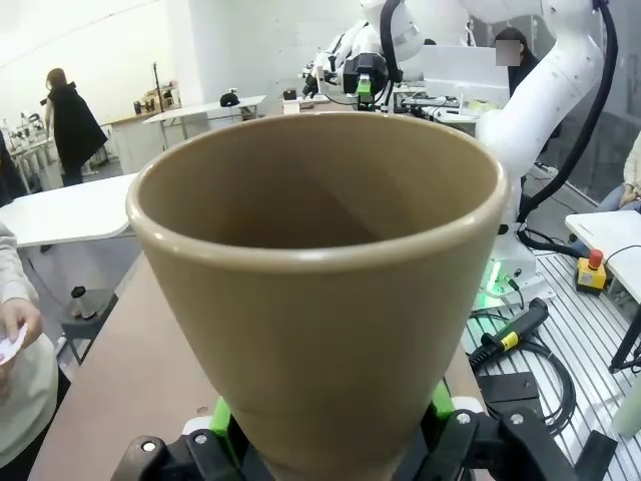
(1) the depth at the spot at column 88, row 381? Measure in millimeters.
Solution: 451 mm
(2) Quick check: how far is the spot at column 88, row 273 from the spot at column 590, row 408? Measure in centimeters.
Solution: 294.9 cm
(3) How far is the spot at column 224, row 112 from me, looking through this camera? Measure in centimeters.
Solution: 328.6 cm
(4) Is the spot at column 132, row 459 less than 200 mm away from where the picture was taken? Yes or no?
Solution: Yes
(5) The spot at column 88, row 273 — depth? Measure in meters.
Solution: 2.380 m
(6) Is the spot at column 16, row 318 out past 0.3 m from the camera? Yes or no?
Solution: Yes
